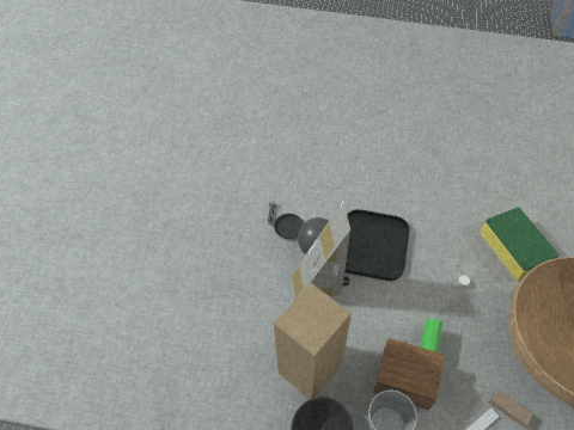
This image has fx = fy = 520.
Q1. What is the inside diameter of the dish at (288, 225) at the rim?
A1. 4.8 centimeters.

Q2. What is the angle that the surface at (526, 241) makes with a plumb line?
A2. 90 degrees.

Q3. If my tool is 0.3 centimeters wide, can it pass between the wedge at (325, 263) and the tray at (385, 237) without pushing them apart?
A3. Yep.

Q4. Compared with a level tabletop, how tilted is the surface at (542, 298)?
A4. 46 degrees.

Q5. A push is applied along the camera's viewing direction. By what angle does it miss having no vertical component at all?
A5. 54 degrees.

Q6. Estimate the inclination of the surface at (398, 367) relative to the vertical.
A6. 90 degrees.

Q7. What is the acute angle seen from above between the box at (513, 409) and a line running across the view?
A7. 40 degrees.

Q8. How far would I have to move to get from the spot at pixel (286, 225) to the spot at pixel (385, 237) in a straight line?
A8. 17.0 centimeters.

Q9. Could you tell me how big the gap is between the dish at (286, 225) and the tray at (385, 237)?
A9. 6.5 centimeters.

